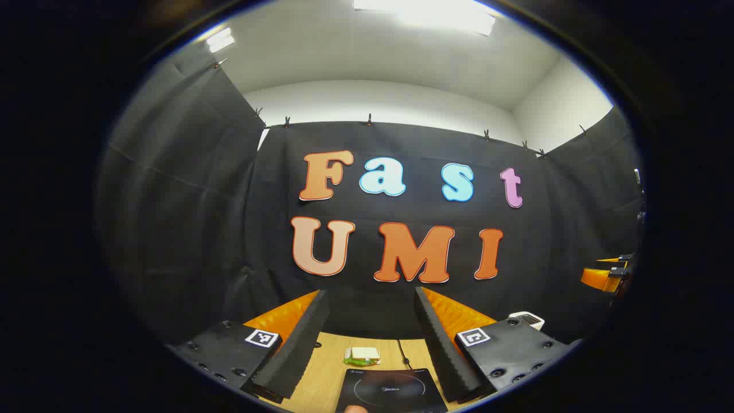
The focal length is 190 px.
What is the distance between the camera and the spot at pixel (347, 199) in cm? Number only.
85
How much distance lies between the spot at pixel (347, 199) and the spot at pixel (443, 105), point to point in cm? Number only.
222
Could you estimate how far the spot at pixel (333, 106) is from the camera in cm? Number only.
197
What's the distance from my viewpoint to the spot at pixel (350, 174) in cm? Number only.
88
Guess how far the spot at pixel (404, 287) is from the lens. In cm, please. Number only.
76
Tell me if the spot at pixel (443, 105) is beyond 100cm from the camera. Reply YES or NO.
YES
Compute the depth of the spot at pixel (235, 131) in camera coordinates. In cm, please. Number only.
70
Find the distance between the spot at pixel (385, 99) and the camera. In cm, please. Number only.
198
